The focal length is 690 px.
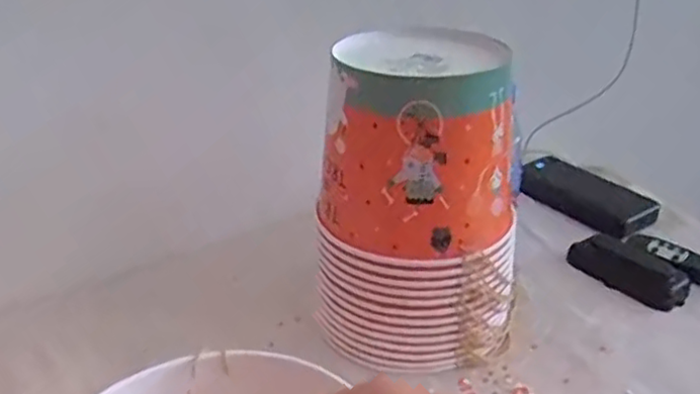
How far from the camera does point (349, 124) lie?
484 mm

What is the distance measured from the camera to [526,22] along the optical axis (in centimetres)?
103.5

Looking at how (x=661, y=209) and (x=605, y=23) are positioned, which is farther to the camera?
(x=605, y=23)

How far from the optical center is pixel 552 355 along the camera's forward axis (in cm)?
55.5

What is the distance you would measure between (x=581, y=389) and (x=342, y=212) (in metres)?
0.227

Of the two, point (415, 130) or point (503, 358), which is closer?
point (415, 130)

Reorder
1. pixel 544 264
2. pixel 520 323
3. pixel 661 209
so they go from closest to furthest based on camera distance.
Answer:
pixel 520 323
pixel 544 264
pixel 661 209

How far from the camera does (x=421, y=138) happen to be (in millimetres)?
463

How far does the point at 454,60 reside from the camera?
51.3 centimetres

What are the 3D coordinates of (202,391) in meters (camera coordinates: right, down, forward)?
(-0.075, 0.100, 0.352)

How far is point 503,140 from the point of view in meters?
0.498

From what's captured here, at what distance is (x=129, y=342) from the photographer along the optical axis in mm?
576

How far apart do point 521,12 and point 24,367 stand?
81.2 centimetres

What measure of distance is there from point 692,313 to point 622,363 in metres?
0.101

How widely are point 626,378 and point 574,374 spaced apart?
39 millimetres

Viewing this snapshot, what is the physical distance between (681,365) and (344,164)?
1.038 ft

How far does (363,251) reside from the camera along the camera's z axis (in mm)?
508

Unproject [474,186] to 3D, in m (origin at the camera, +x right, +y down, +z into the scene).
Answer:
(0.088, -0.007, 0.483)

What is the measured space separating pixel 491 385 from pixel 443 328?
0.196 ft

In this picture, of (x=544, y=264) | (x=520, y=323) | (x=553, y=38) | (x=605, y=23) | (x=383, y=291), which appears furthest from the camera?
(x=553, y=38)

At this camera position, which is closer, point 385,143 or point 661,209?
point 385,143

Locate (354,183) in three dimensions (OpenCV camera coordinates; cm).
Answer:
(0.3, -1.0, 49.4)

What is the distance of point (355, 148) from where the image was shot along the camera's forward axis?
48.6cm
